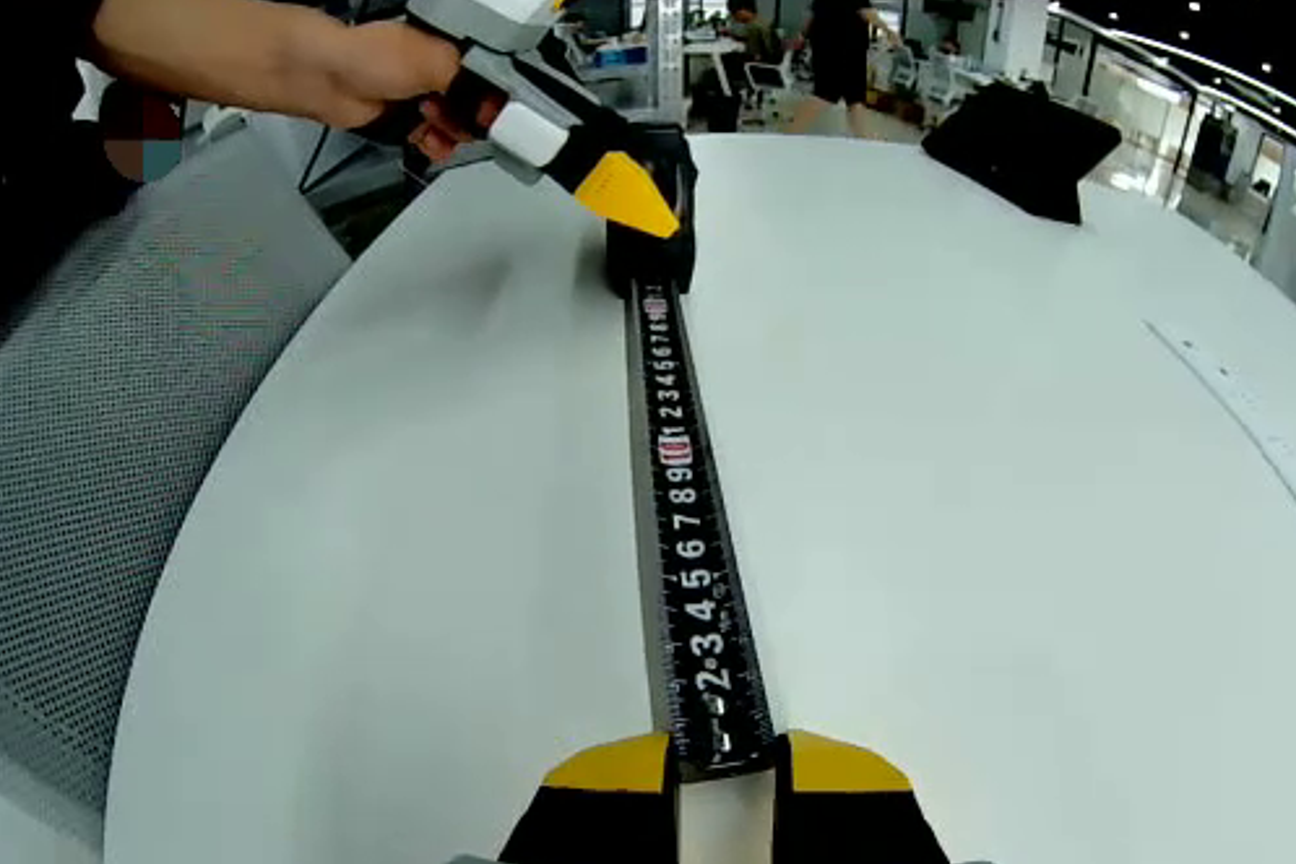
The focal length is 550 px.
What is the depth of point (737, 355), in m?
0.224
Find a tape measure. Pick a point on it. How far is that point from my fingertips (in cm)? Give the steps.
Where the fingertips would meet: pixel (745, 714), depth ≈ 12.5 cm
Tape measure: pixel (716, 722), depth ≈ 11.0 cm
Forward = object depth - fingertip depth = 11.0 - 12.5 = -1.5 cm
Right of the fingertips ≈ -0.7 cm
Down from the fingertips ≈ -0.5 cm
Total distance = sqrt(forward^2 + right^2 + down^2) = sqrt((-1.5)^2 + (-0.7)^2 + (-0.5)^2) = 1.7 cm
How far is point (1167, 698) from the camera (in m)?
0.119
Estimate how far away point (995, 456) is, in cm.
18.8
